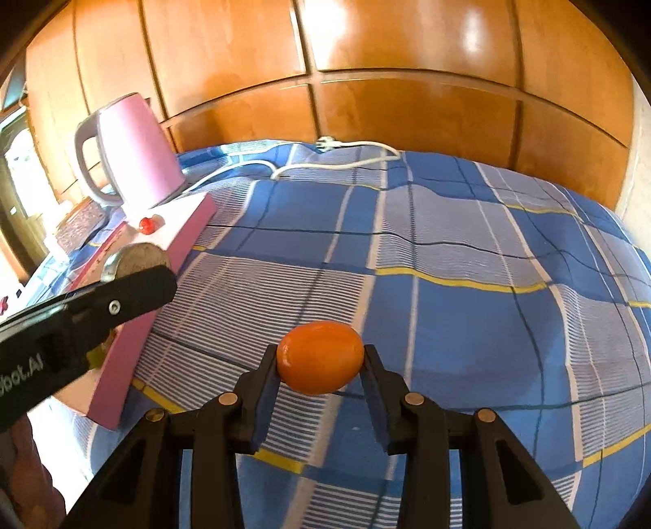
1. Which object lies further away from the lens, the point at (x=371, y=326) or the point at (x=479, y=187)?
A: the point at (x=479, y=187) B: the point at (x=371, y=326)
A: the point at (x=479, y=187)
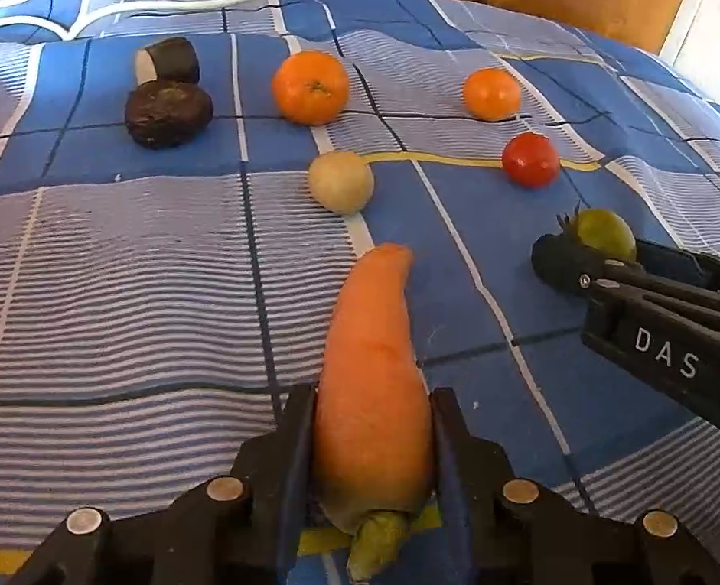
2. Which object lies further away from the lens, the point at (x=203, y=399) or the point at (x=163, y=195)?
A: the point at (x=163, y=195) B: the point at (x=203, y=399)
A: the point at (x=163, y=195)
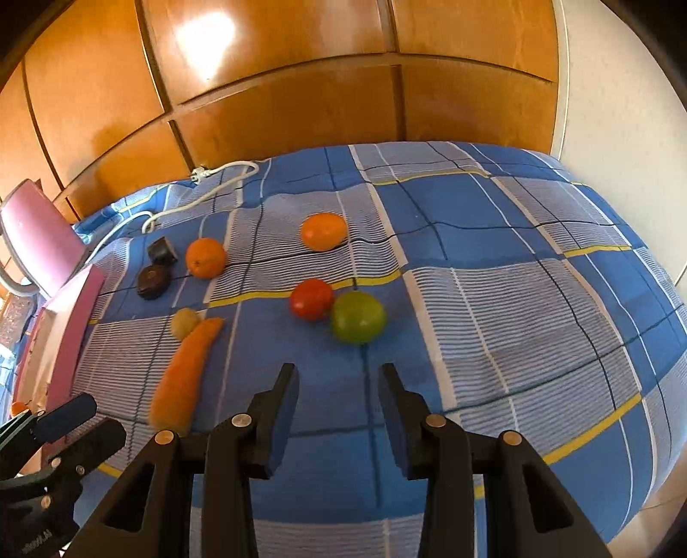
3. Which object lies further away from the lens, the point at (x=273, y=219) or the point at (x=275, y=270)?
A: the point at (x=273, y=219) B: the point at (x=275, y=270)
A: the point at (x=273, y=219)
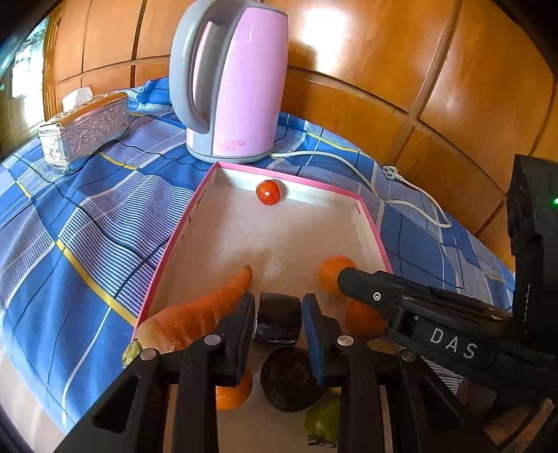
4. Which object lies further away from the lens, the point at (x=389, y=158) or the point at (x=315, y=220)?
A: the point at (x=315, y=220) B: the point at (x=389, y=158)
B: the point at (x=389, y=158)
